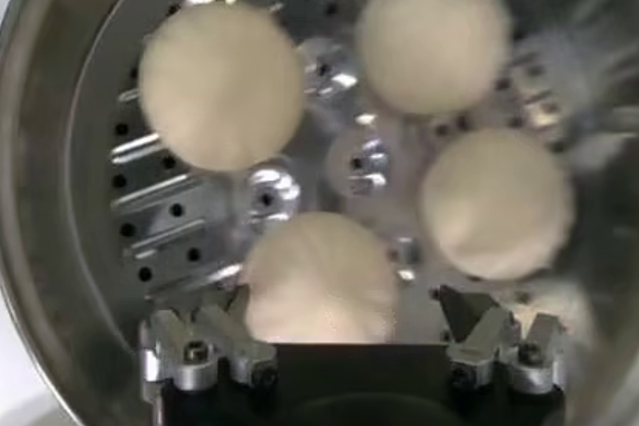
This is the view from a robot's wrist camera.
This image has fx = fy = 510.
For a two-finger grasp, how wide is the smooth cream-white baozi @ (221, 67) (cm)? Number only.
6.9

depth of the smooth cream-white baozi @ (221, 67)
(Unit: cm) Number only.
20.4

